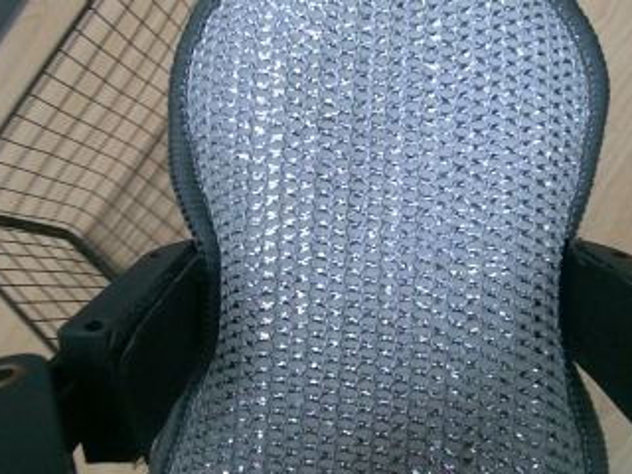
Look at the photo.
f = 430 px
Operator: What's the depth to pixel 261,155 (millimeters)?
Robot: 82mm.
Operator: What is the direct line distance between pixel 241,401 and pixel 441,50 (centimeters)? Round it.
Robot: Roughly 8cm in a straight line.
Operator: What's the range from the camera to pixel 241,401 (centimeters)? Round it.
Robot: The depth is 8cm.
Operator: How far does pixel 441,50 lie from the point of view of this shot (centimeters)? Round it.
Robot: 8cm or so.
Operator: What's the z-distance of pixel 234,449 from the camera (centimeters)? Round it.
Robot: Approximately 8cm.
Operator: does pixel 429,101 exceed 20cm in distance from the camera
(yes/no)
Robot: no
